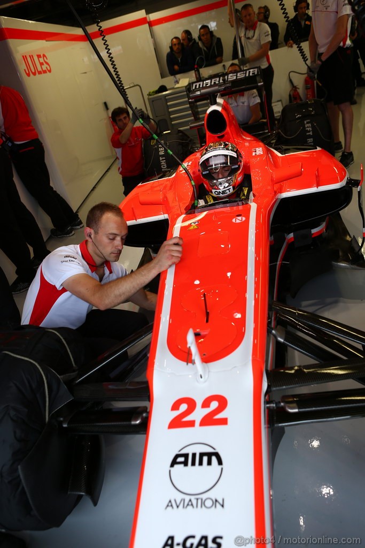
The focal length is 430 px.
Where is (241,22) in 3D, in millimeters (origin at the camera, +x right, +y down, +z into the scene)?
(968, -4095, 7000)

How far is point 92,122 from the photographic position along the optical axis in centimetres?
819

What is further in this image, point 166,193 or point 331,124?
point 331,124

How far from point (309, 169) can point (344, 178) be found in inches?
9.7

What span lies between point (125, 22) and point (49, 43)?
361 cm

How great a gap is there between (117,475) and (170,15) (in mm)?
10545

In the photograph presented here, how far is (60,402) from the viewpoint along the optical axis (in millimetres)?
1800

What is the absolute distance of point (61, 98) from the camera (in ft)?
22.1

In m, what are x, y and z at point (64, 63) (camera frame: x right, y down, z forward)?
(-1.99, -3.55, 7.26)

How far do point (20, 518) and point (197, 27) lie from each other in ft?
35.5

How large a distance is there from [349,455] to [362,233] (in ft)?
7.53

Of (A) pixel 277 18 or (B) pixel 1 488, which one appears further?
(A) pixel 277 18

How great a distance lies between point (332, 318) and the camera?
2850 millimetres

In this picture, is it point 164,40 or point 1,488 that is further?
point 164,40

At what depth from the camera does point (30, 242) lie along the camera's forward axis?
463 cm

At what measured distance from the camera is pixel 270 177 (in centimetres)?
298

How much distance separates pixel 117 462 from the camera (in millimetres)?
2213

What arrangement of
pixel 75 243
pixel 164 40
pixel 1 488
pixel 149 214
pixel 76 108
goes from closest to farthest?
pixel 1 488 < pixel 149 214 < pixel 75 243 < pixel 76 108 < pixel 164 40

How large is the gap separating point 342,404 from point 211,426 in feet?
1.66

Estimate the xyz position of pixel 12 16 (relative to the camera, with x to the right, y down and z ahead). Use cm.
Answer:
(-237, -359, 599)

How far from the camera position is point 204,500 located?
1.38 meters

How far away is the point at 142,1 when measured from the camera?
10.1m

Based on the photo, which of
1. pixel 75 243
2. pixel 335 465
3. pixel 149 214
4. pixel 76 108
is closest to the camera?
pixel 335 465
